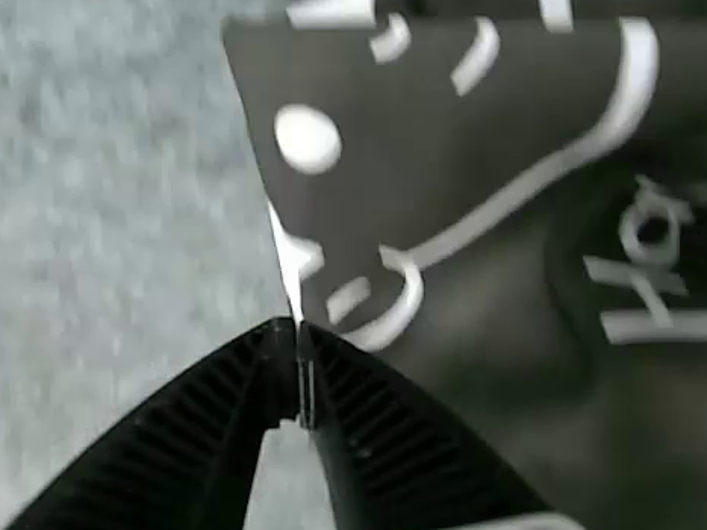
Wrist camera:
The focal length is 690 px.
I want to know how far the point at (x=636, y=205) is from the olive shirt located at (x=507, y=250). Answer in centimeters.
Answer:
Measured in 3D, the distance from the point at (x=636, y=205) to the olive shirt located at (x=507, y=250) is 2.8 cm.
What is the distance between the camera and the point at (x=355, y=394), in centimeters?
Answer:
The point at (x=355, y=394) is at a depth of 11.1 cm.
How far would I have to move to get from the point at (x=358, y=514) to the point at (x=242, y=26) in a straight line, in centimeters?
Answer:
The segment joining the point at (x=358, y=514) and the point at (x=242, y=26) has a length of 9.5 cm.
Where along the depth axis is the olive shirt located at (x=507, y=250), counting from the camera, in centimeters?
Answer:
Relative to the camera, the olive shirt located at (x=507, y=250) sits at a depth of 15.5 cm.
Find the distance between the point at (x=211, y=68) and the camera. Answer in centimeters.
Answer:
The estimated depth of the point at (x=211, y=68) from the camera is 14.0 cm.
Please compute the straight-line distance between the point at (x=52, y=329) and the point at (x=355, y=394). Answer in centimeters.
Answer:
Between the point at (x=52, y=329) and the point at (x=355, y=394), the distance is 9.1 cm.
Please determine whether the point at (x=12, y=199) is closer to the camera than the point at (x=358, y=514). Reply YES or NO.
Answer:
NO
